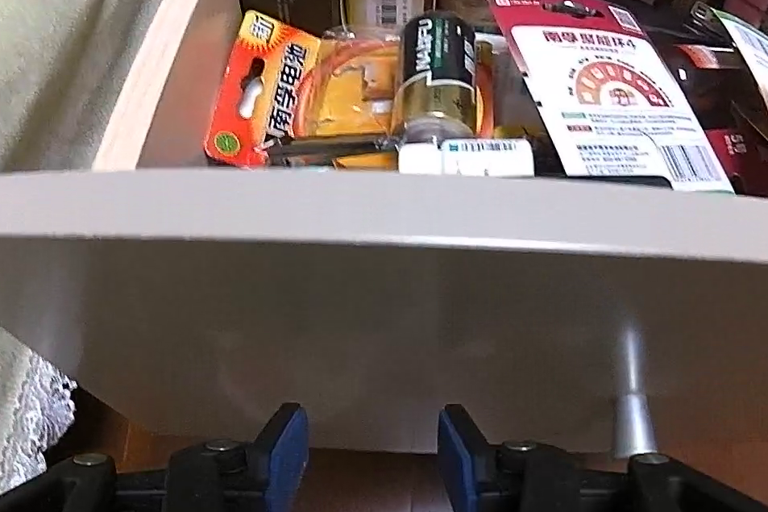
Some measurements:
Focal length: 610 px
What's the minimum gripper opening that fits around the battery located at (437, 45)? 2.6 cm
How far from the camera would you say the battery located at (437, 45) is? 21.0 cm
